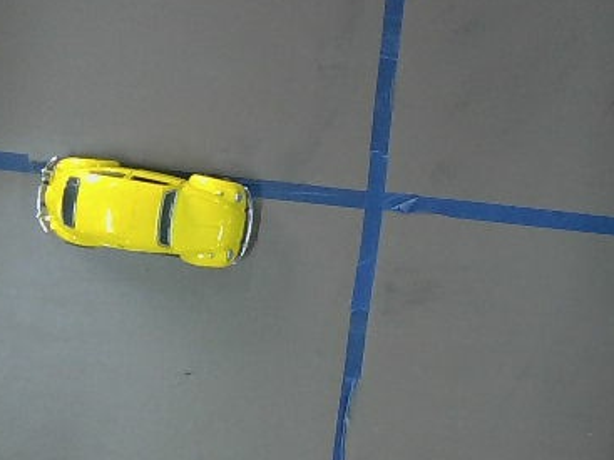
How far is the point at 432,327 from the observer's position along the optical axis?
1.436 ft

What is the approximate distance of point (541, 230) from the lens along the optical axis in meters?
0.430

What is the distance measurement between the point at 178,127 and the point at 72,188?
0.066 m

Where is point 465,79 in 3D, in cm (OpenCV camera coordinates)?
(8.6, -8.1, 42.3)

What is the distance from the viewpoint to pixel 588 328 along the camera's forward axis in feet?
1.428

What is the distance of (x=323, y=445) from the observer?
447mm

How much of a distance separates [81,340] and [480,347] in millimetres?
228

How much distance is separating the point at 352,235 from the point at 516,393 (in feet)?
0.433

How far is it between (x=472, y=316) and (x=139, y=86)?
224mm

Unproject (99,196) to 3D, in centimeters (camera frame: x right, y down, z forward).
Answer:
(-10.5, -1.7, 40.1)

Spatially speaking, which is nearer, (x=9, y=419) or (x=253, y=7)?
(x=253, y=7)

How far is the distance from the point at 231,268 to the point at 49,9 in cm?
16.9

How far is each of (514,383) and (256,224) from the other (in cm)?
17.3

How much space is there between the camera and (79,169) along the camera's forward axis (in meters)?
0.412

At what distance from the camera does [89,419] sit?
44.9 cm

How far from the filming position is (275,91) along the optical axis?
0.427 m

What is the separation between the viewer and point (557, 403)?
0.440 metres

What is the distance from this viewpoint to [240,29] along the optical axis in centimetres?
42.4

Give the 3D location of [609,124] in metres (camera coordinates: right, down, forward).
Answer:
(0.165, -0.057, 0.423)

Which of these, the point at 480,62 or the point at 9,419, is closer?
the point at 480,62
